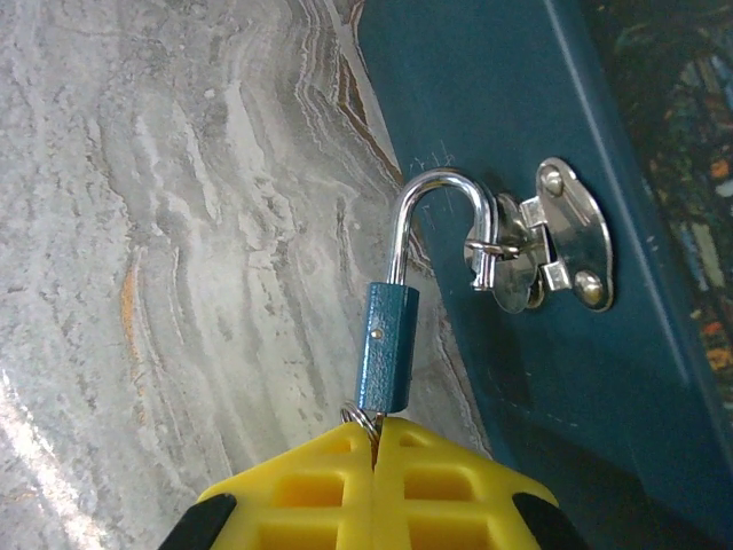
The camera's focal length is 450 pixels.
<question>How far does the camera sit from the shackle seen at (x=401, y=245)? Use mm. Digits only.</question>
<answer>86</answer>
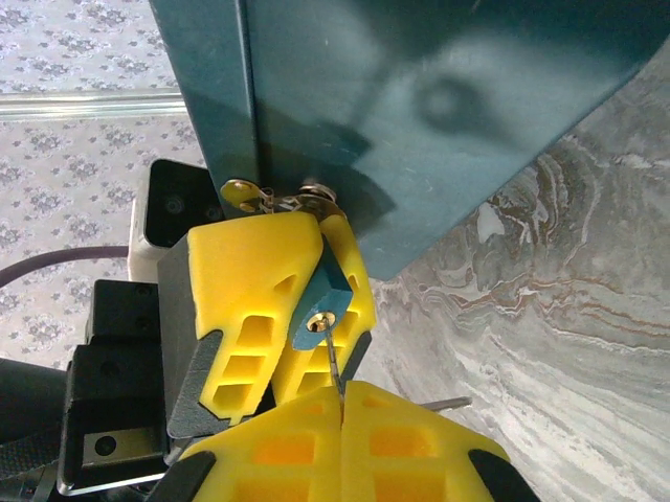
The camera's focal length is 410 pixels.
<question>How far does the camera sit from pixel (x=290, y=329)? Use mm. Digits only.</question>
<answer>109</answer>
